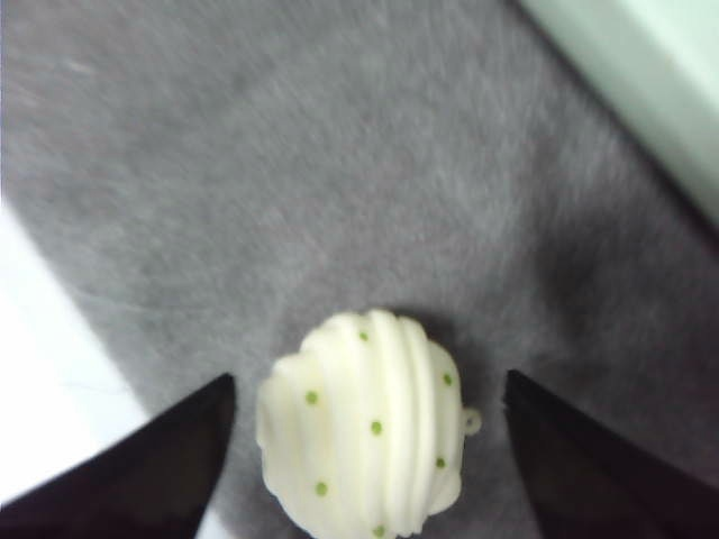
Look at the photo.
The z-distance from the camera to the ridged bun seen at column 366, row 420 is 0.114 meters.
